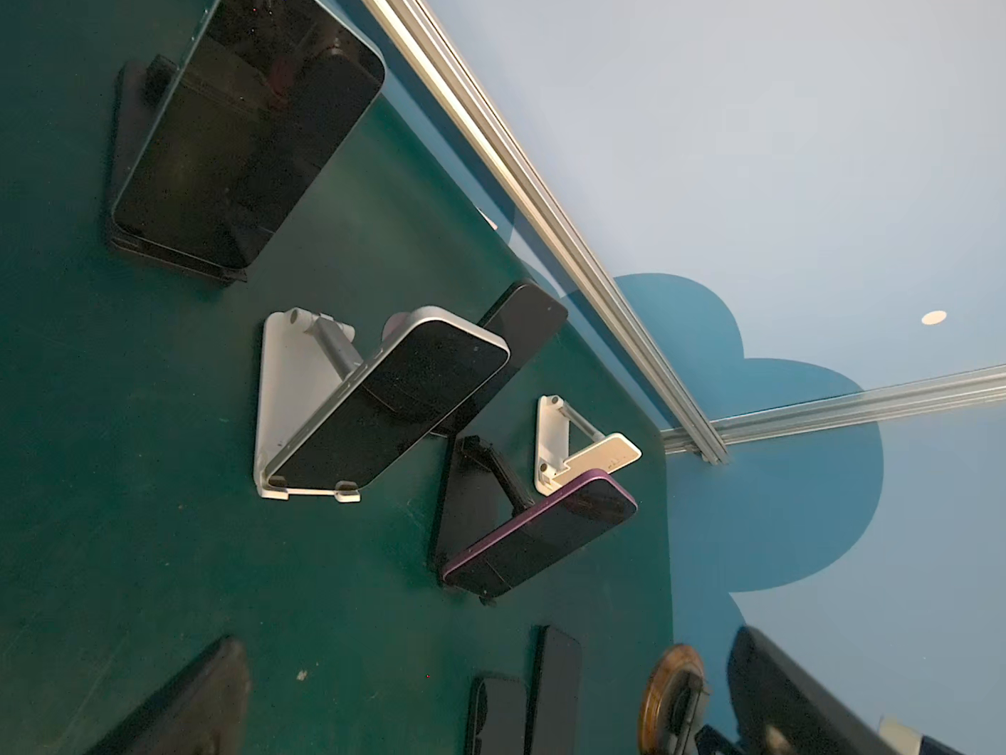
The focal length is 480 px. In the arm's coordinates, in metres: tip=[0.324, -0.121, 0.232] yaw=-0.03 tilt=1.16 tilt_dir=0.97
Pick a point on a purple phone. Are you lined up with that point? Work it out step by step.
Purple phone: at (538, 537)
Spot straight below the gripper: (108, 628)
Error right in the picture ≈ 0.224 m
Error up in the picture ≈ 0.049 m
Picture right, in the arm's axes = (cos(yaw), sin(yaw)) = (cos(-0.03), sin(-0.03)) = (1.000, -0.030)
Picture up, in the arm's axes = (-sin(yaw), cos(yaw)) = (0.030, 1.000)
Move = error right × picture right + error up × picture up = 0.224 × (1.000, -0.030) + 0.049 × (0.030, 1.000) = (0.225, 0.042) m
New position = tip + move = (0.324, -0.121) + (0.225, 0.042) = (0.549, -0.079) m
Distance to move = √(0.225² + 0.042²) = 0.229 m
Lined up (within 0.02 m)? 0.229 ≥ 0.02, so no
